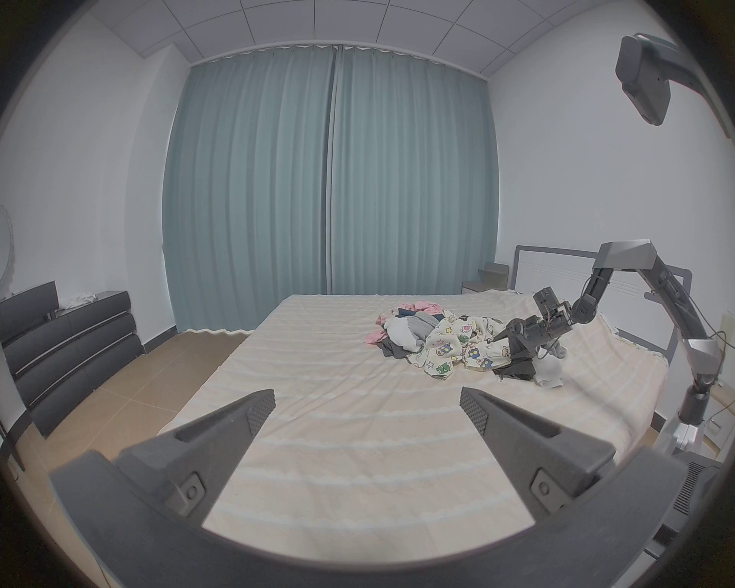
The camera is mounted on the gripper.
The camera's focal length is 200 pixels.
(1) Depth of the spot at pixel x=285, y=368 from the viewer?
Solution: 57.0 centimetres
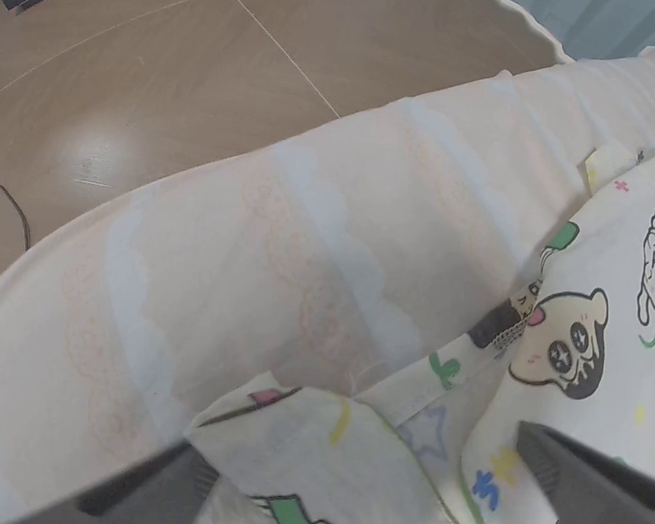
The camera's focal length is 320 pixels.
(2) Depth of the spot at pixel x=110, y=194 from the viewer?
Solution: 55.7 centimetres
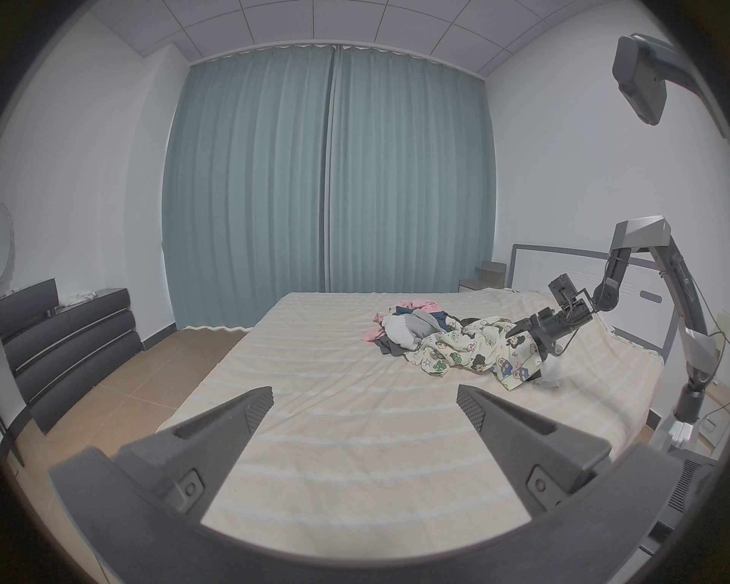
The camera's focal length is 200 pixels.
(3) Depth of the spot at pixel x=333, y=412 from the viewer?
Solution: 40.0 centimetres
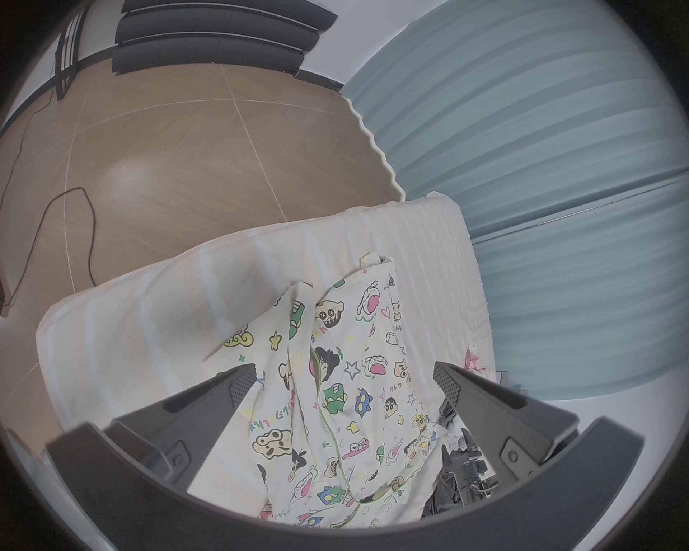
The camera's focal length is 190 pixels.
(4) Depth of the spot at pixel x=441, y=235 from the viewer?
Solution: 63.1 centimetres
